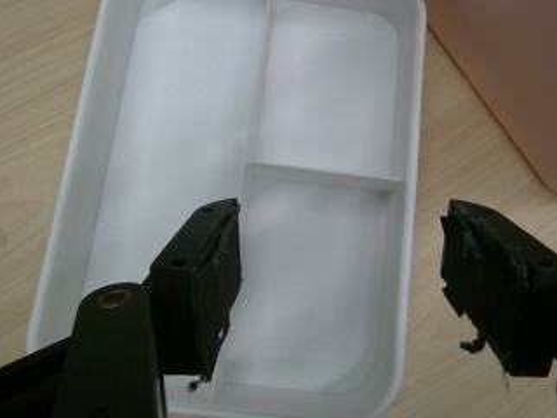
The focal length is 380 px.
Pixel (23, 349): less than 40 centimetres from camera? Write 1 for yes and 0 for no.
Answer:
1
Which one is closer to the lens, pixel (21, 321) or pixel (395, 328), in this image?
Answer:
pixel (395, 328)
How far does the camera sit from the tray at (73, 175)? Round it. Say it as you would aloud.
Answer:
eighteen centimetres
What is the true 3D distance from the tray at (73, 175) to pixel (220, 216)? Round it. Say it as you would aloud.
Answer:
twelve centimetres
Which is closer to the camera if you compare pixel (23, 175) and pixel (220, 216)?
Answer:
pixel (220, 216)
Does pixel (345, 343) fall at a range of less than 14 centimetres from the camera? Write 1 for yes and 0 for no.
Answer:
0
